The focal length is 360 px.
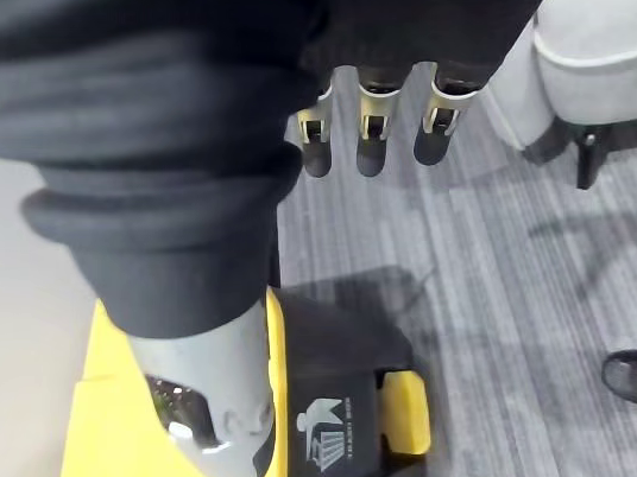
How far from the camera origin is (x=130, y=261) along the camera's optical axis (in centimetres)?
4.9

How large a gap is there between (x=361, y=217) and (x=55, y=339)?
0.566 meters

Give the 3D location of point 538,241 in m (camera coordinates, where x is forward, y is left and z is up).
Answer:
(0.569, -0.354, -0.005)

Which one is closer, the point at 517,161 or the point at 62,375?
the point at 62,375

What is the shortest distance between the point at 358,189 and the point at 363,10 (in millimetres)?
756

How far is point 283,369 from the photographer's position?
0.299 m

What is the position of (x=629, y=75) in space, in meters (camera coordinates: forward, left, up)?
(0.296, -0.264, 0.139)

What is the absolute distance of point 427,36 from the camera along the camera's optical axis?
7.2 cm

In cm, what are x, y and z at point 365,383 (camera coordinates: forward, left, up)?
(47.0, -6.2, -19.0)

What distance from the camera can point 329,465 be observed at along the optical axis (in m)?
0.356

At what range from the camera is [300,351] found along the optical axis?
347 millimetres

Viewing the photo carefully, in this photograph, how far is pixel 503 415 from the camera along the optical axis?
1.751 ft

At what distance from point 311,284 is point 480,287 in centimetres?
36.5

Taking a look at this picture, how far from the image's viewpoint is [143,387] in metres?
0.361

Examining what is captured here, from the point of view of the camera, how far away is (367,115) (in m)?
0.147

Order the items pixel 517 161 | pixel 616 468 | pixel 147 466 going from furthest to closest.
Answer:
pixel 517 161 > pixel 616 468 > pixel 147 466

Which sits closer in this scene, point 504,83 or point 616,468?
point 504,83

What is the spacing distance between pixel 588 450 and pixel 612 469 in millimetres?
31

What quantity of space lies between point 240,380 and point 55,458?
1.736 ft

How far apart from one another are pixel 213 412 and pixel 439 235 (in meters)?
0.654

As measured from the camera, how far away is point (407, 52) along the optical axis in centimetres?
7.5

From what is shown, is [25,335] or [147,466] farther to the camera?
[25,335]

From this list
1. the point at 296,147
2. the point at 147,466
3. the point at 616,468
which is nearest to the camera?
the point at 296,147
